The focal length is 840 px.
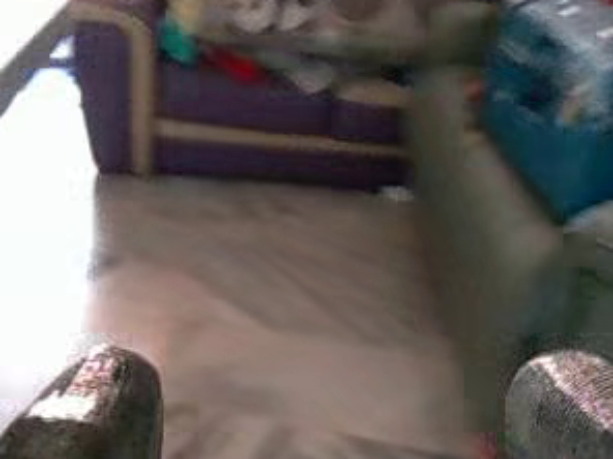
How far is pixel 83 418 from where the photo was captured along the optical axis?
0.075m

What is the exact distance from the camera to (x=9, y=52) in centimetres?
72.7

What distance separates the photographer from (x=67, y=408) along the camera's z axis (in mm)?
77

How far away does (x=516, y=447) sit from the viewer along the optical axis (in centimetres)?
10.5

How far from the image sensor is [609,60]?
3.824 feet
